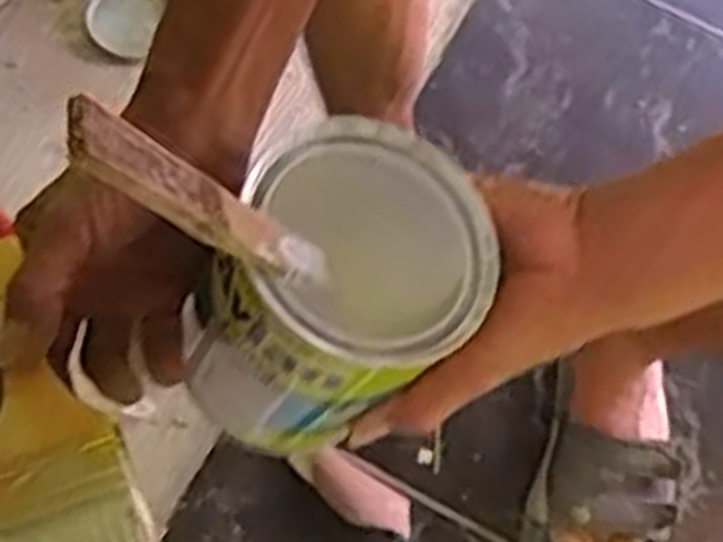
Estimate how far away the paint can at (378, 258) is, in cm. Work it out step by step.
Edges: (422, 137), (264, 454)
Physical size ~ 14.8 cm
Size in the image = sqrt((422 - 264)**2 + (454 - 137)**2) = 354 px
Focal length ~ 1140 px
Distance = focal length * physical size / size in the image = 1140 * 14.8 / 354 = 47.7 cm
